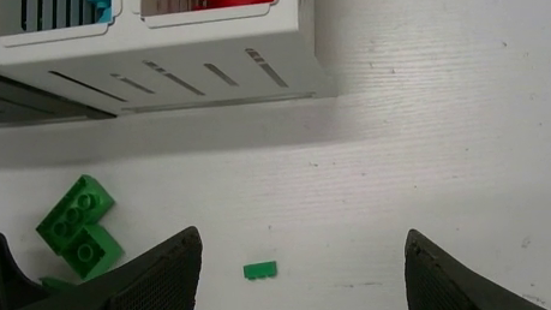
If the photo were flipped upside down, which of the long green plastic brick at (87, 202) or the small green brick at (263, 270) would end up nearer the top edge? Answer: the small green brick
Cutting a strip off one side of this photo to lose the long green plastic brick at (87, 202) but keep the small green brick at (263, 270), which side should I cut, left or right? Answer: left
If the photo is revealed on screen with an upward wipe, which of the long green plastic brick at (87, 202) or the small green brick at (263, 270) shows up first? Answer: the small green brick
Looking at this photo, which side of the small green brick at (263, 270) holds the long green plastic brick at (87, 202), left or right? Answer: left
